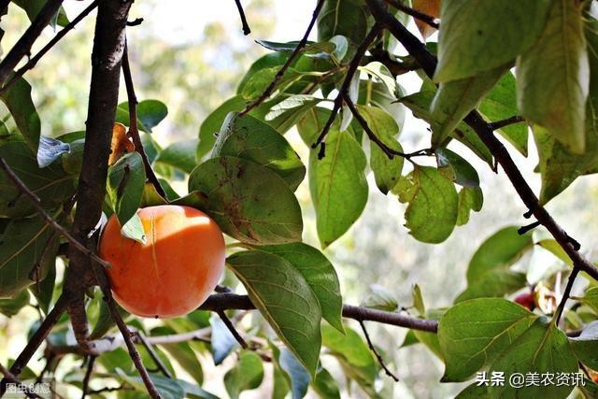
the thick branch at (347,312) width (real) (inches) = 0.3
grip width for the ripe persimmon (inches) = 2.7
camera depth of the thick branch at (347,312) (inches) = 31.4
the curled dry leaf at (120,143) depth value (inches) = 25.9
